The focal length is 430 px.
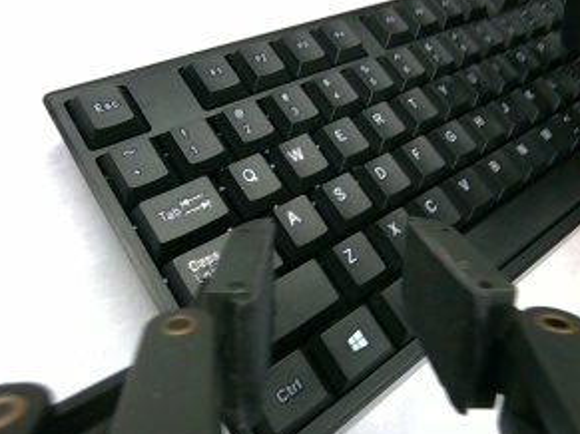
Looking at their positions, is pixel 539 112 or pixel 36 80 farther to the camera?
pixel 539 112

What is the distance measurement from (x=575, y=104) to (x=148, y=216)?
0.648 ft

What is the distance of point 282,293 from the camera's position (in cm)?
12.2

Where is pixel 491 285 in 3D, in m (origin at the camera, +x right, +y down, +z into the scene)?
(0.033, 0.011, 0.070)

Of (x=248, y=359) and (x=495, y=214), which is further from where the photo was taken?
(x=495, y=214)

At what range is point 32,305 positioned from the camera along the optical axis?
123 mm

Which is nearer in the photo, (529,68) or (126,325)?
(126,325)

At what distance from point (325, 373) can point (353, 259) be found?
3.4cm

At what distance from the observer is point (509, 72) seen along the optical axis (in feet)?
0.63

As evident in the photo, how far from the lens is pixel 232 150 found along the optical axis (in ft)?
0.47

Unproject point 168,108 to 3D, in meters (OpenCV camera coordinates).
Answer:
(-0.039, -0.035, 0.142)

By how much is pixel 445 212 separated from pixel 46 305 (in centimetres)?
12.8

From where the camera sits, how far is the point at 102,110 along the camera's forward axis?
5.20 inches

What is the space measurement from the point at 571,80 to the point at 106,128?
0.21m

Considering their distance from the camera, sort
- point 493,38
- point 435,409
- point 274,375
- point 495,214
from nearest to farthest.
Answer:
1. point 274,375
2. point 435,409
3. point 495,214
4. point 493,38

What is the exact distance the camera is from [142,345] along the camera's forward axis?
6.4cm

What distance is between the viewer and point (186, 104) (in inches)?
5.70

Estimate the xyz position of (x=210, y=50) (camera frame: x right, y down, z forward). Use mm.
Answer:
(-28, -60, 157)

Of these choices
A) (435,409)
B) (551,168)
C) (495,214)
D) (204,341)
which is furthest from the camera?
(551,168)

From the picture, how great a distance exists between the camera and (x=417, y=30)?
0.623 feet

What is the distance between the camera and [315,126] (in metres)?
0.15

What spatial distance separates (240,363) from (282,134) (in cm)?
9.5

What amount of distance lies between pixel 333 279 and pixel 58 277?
0.266 ft
